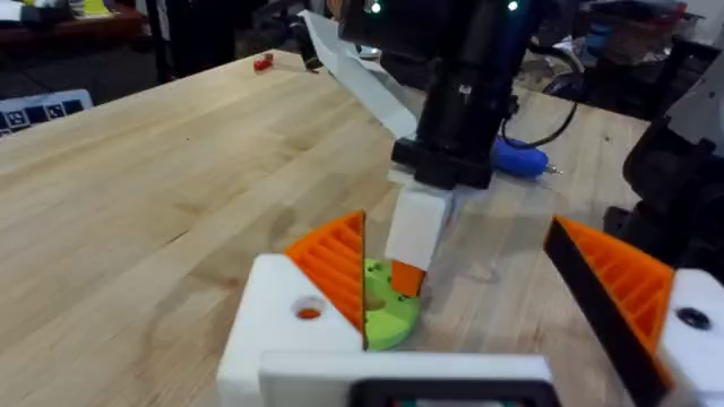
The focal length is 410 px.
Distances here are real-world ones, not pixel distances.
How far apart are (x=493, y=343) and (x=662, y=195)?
7.28 inches

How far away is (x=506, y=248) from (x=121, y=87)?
302.5cm

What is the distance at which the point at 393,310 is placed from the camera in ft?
1.112

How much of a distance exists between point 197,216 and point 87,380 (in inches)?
7.41

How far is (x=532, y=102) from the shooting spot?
819 millimetres

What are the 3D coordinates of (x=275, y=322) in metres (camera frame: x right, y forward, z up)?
(-0.022, 0.107, -0.030)

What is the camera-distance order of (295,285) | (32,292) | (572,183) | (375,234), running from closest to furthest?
1. (295,285)
2. (32,292)
3. (375,234)
4. (572,183)

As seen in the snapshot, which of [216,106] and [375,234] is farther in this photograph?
[216,106]

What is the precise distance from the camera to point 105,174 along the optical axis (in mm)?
479

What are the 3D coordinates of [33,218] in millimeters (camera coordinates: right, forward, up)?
(-323, 408, -11)

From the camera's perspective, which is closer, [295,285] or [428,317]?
[295,285]

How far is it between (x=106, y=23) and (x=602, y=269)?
5.344 ft

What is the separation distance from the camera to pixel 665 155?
1.112 feet

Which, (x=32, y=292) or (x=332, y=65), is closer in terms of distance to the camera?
(x=332, y=65)

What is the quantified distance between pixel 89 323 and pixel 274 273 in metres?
0.278

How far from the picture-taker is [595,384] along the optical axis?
32.8 cm

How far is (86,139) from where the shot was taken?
53.6 centimetres

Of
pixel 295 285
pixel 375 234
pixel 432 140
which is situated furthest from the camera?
pixel 375 234

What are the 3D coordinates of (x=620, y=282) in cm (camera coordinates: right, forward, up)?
(8.3, 13.1, -2.4)

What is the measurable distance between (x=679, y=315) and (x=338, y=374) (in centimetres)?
9.5

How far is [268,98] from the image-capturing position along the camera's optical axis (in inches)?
27.47

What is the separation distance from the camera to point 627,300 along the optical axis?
0.125 meters

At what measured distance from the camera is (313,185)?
1.657 feet
